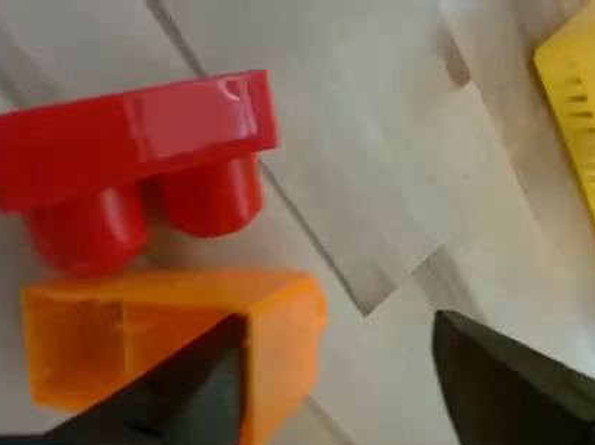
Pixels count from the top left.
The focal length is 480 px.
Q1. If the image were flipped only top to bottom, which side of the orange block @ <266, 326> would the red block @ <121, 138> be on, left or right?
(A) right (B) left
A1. (B)

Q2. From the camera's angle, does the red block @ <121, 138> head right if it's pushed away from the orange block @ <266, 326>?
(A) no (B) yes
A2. (A)

